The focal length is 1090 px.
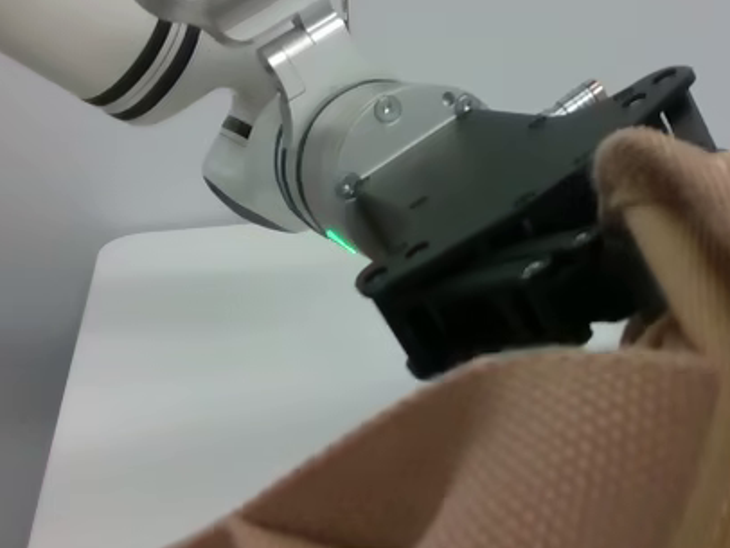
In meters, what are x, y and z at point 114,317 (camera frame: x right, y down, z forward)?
(-0.157, 0.027, 0.706)

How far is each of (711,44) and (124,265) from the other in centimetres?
45.9

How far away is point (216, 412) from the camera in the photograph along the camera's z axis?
61.3cm

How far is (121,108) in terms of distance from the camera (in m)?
0.402

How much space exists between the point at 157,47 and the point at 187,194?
0.410 m

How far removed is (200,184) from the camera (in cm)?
78.2

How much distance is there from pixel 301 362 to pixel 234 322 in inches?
2.50

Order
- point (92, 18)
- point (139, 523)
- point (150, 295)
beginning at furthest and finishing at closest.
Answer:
point (150, 295)
point (139, 523)
point (92, 18)

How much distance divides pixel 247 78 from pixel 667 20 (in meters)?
0.483

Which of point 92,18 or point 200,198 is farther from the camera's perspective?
point 200,198

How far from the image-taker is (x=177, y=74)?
0.390 metres

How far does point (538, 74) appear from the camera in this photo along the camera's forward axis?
0.804 meters

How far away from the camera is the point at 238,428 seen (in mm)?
599

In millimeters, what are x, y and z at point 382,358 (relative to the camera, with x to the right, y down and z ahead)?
(10, 51, 653)

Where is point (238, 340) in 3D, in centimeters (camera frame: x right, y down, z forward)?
(-7.7, 4.0, 67.6)

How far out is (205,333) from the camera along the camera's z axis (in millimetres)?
683

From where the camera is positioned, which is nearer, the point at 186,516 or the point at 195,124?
the point at 186,516

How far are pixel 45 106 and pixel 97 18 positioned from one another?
388 millimetres

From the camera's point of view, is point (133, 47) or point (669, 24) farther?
point (669, 24)

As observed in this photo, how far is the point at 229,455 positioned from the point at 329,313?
145 mm

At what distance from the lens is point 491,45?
78.7cm

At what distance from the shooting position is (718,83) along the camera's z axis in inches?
32.46

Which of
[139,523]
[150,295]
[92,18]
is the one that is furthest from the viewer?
[150,295]
